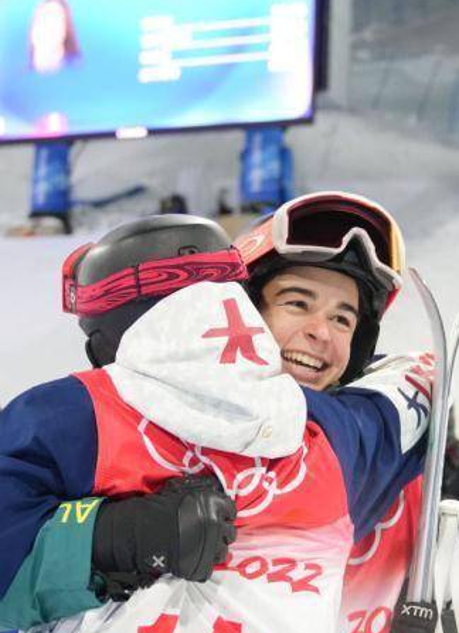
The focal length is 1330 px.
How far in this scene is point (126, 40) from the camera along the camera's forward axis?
16.7m

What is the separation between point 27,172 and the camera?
23.3 meters

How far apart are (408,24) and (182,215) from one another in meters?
38.5

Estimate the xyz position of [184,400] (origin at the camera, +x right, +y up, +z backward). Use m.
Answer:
(-0.07, -0.12, -1.99)

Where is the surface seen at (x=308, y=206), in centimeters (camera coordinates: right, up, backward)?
(16, 22, -265)

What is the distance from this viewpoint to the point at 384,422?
2333 millimetres

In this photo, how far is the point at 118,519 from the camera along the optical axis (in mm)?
1923

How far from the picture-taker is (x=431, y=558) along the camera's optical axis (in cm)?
242

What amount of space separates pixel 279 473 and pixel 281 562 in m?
0.14

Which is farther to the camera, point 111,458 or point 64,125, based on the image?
point 64,125

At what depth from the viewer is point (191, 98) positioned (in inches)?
647

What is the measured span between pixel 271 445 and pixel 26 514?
378mm

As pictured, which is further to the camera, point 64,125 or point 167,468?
point 64,125

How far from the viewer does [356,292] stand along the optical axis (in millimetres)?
2657

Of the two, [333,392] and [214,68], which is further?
[214,68]

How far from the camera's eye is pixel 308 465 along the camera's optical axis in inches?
83.5

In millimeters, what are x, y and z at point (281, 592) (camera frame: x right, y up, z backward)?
(78, -419, -2073)

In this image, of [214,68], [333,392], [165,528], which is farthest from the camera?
[214,68]

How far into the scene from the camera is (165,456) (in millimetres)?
2021

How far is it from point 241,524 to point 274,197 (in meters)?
15.7

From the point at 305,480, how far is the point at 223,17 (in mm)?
14684

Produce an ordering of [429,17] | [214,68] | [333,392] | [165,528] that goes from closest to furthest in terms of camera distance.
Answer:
[165,528] < [333,392] < [214,68] < [429,17]

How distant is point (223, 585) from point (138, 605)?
134 millimetres
